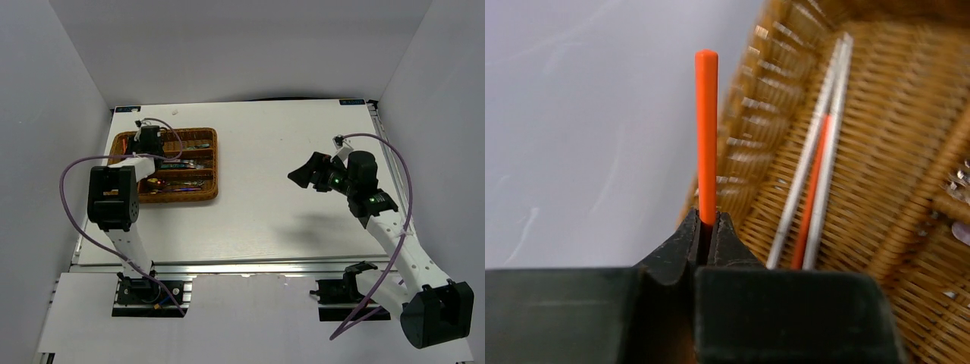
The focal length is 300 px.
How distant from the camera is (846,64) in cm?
19.2

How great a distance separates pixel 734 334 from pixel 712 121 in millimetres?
75

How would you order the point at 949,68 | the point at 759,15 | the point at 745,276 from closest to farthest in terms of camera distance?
the point at 745,276, the point at 949,68, the point at 759,15

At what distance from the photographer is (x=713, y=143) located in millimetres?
102

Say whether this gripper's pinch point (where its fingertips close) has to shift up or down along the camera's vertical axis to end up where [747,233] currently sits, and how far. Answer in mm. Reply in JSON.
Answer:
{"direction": "down", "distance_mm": 23}

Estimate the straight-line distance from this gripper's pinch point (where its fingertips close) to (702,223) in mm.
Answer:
27

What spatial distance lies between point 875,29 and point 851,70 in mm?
26

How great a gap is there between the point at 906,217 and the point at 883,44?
0.118 m

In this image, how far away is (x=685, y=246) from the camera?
97mm

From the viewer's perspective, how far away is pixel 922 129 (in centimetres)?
16.6

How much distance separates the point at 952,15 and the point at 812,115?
0.089 metres

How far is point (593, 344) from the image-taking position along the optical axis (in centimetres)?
3.0

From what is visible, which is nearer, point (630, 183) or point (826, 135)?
point (826, 135)

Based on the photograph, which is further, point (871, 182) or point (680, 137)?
point (680, 137)

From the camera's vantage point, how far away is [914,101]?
0.169 meters

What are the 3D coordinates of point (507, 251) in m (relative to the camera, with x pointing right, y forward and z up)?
(-0.189, 0.260, -0.059)

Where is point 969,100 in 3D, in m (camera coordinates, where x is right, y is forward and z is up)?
(0.128, 0.152, 0.044)

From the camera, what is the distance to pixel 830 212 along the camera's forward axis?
0.655 feet

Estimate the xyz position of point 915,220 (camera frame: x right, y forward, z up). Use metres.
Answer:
(0.079, 0.120, -0.015)

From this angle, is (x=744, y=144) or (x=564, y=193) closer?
(x=744, y=144)

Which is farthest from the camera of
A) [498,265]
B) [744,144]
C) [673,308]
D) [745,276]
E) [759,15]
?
[759,15]

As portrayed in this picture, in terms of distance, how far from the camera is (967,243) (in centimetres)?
14.3

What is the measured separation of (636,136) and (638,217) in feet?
0.308

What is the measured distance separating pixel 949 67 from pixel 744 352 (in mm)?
194

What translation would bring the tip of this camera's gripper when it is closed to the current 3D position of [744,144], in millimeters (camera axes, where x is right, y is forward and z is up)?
(21, 62, 45)

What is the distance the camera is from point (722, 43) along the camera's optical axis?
286 mm

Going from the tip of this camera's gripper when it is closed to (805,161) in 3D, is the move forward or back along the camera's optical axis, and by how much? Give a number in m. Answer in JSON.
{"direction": "forward", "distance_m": 0.060}
